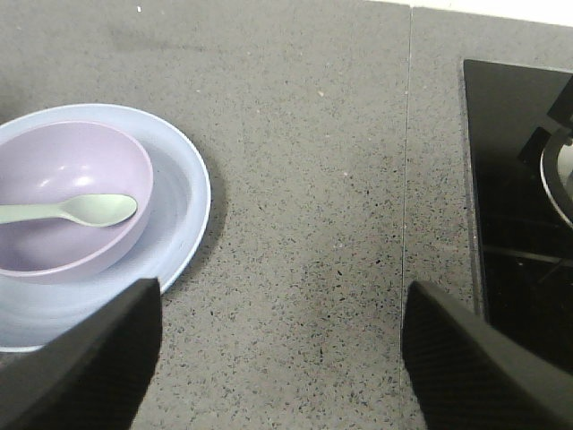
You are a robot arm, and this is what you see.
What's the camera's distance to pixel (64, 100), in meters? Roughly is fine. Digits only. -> 0.46
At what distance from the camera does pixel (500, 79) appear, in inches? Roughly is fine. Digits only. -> 19
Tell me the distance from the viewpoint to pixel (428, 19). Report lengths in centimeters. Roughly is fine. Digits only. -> 57
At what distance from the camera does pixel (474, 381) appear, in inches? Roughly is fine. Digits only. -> 3
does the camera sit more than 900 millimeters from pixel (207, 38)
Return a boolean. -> False
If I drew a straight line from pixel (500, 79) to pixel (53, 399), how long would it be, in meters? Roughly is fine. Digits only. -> 0.53
